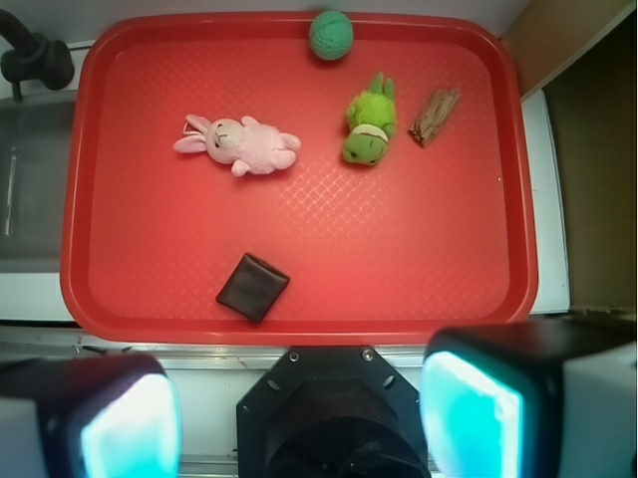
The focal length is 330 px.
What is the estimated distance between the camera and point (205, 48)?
0.996ft

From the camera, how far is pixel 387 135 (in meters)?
0.27

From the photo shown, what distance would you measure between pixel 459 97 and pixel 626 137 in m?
0.14

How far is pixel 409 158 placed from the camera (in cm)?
29.6

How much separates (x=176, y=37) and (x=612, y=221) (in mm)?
419

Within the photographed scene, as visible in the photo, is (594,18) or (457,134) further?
(457,134)

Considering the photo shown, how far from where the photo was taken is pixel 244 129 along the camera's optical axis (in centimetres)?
26.8

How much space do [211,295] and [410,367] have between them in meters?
0.18

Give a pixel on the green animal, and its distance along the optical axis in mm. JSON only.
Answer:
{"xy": [370, 132], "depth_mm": 261}

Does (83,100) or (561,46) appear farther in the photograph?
(83,100)

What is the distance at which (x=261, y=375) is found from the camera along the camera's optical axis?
0.847 ft

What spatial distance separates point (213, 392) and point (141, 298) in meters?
0.10

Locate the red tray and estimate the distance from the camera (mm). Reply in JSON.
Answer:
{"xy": [419, 259], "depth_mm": 288}

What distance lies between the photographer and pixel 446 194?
0.963 ft

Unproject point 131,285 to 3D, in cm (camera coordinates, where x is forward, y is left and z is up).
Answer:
(28.2, 15.0, -3.6)

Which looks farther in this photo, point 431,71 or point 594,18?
point 431,71

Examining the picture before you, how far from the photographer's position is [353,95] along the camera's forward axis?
301mm

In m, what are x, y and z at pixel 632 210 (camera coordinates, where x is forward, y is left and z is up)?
(0.227, -0.255, 0.026)

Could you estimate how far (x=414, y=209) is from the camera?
0.957 ft
